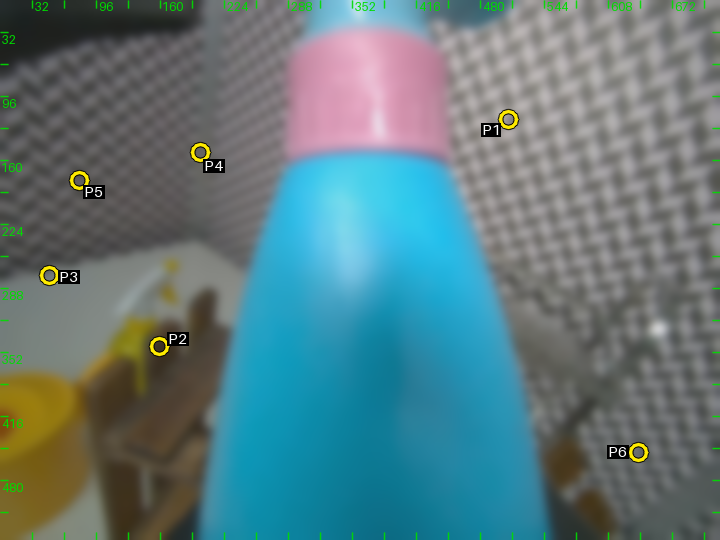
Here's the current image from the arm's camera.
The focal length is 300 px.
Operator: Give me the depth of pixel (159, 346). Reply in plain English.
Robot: 7.3 in, roughly.
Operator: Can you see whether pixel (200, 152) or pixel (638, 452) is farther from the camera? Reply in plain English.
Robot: The more distant is pixel (200, 152).
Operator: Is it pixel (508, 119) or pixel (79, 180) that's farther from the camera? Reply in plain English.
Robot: Pixel (79, 180) is further.
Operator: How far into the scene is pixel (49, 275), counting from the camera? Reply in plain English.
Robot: 22.3 in, roughly.
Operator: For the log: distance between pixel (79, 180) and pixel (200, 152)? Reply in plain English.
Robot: I'd say 9.7 in.
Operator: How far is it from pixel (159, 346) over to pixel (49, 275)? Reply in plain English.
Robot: 23.9 in
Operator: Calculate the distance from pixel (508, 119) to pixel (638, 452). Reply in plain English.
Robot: About 22.8 in, straight-line.
